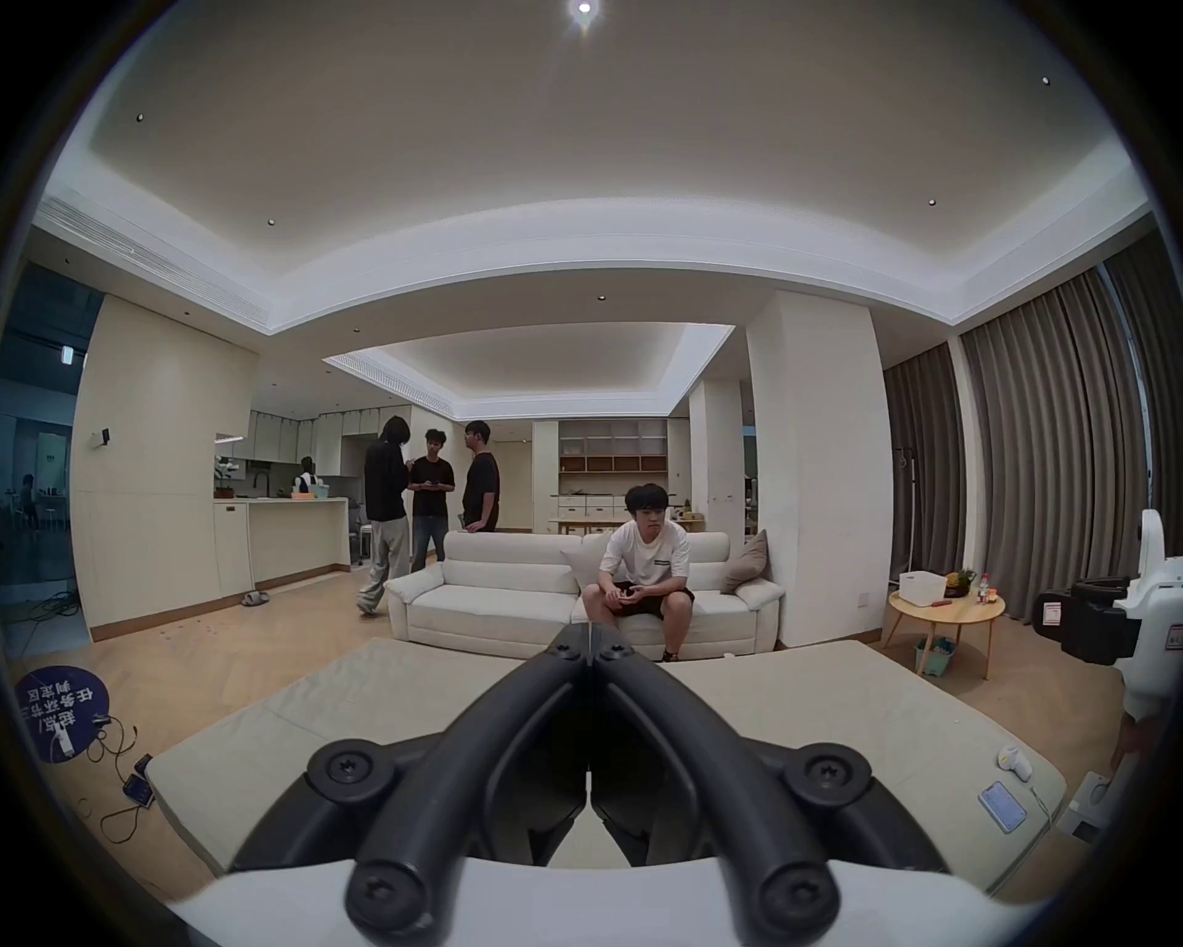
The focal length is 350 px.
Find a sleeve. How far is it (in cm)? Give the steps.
Pixel: (679, 560)
Endpoints: (679, 577), (681, 529)
Apparent size = sqrt((681 - 679)^2 + (577 - 529)^2) = 48 px
Real size: about 26.4 cm
Depth = focal length * real size / apparent size = 350 * 26.4 / 48 = 192.5 cm
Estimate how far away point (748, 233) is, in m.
1.753
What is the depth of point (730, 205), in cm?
159.5
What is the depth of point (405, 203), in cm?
145.0
